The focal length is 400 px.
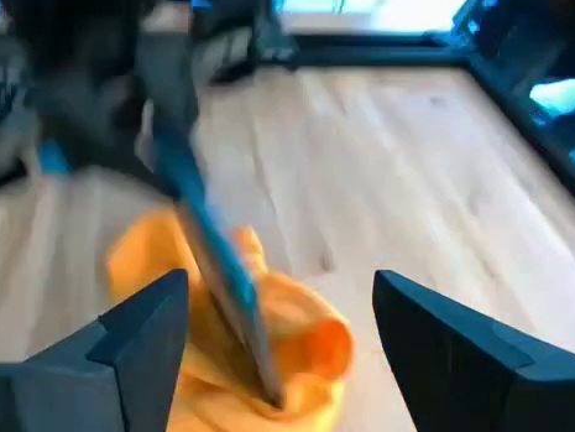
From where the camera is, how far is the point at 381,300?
0.338 feet

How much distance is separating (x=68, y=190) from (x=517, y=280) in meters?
0.463

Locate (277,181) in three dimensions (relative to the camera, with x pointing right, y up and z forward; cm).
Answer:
(-1.2, 3.8, 44.8)

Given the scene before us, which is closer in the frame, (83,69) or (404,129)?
(83,69)

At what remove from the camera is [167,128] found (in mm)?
176

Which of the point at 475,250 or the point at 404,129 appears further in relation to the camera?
the point at 404,129

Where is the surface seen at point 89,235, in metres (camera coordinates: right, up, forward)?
(-0.187, -0.019, 0.361)

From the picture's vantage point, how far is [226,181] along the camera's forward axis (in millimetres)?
435

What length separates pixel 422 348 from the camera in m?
0.084

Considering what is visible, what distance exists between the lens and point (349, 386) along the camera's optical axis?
0.320 meters

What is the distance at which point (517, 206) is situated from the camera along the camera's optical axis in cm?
49.0

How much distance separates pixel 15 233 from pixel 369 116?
0.441 metres

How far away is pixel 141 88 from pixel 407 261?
314 millimetres

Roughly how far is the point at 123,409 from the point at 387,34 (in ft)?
2.356

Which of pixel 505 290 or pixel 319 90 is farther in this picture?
pixel 319 90

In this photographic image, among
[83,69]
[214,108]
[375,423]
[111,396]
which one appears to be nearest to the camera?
[111,396]

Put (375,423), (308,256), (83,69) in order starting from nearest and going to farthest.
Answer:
1. (83,69)
2. (375,423)
3. (308,256)

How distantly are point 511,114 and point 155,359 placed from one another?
2.126ft

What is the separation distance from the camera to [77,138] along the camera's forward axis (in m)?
0.172

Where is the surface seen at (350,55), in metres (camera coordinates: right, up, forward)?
(0.093, 0.242, 0.615)

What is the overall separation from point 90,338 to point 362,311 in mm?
323

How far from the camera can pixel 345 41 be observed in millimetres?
643

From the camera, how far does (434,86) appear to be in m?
0.627
